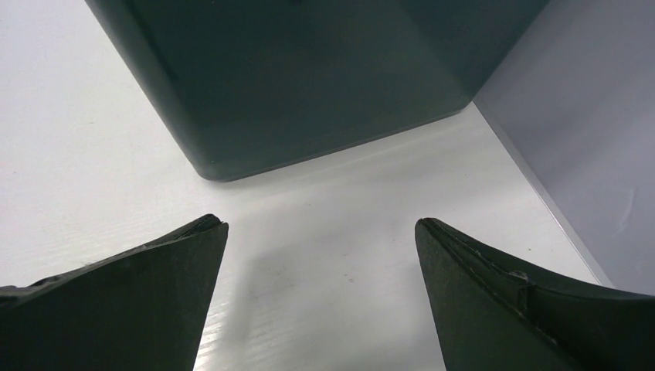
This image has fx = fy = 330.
farther from lens, the surface at 445,119 or the surface at 595,263: surface at 445,119
closer to viewer the surface at 630,182 vs the surface at 513,110: surface at 630,182
line length the surface at 247,195 to the surface at 644,117 (centimetres): 25.2
more distant of the surface at 644,117 / the surface at 559,171: surface at 559,171
the surface at 247,195 camera distance (centimetres): 22.2
estimated 3D distance, the surface at 595,263 to the surface at 513,110 (centimetres): 12.8
